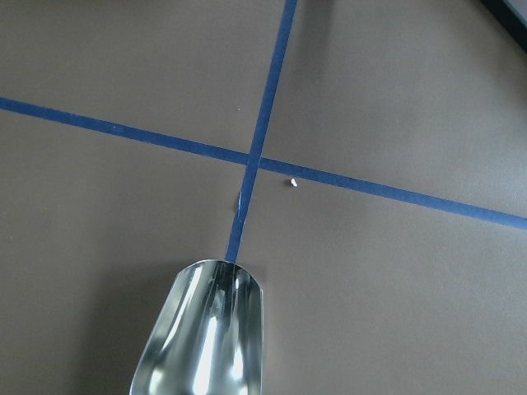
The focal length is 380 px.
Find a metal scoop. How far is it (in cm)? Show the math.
Location: (203, 345)
Edge pixels: (154, 327), (262, 327)
Apparent span = 262 - 154 = 108 px
Physical span ≈ 8.6 cm
Depth = focal length * physical span / apparent span = 380 * 8.6 / 108 = 30.3 cm
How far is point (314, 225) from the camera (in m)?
0.329
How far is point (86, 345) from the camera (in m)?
0.320
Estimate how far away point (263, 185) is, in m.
0.329
